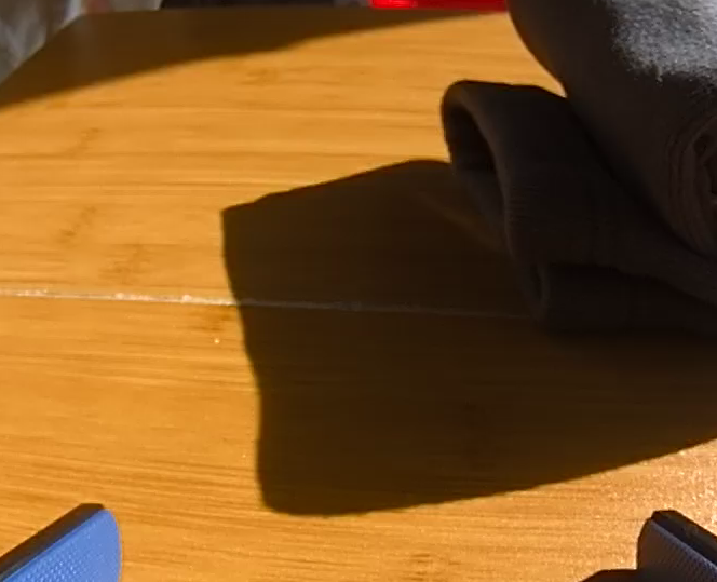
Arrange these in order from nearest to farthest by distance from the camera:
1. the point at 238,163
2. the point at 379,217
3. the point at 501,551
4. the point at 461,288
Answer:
the point at 501,551
the point at 461,288
the point at 379,217
the point at 238,163

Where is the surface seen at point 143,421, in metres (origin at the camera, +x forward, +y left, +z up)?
(0.182, 0.050, -0.030)

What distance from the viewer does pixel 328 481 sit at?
0.551ft

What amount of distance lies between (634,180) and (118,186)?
0.173 m

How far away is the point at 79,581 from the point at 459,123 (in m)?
0.170

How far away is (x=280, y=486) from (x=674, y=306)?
10.5 cm

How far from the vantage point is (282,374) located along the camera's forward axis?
194 millimetres

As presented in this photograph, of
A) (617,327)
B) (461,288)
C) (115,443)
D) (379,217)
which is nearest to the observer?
(115,443)

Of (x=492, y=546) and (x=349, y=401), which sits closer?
(x=492, y=546)

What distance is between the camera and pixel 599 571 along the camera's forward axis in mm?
148

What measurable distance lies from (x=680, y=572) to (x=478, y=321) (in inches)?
4.14

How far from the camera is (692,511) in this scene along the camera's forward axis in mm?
159

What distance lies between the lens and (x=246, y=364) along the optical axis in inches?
7.77

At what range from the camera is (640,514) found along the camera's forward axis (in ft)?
0.521

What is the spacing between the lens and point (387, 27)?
39.6cm

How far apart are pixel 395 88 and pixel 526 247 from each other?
16.2 cm

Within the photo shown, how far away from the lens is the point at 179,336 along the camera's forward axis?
206 mm

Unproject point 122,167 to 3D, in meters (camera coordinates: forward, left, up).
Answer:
(0.281, 0.085, 0.045)

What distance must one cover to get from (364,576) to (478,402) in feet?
0.179

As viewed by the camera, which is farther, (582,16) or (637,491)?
(582,16)

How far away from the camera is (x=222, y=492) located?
16.5cm

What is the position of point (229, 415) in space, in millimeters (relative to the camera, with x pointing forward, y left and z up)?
(183, 30, -28)

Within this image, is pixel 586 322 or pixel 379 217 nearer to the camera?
pixel 586 322
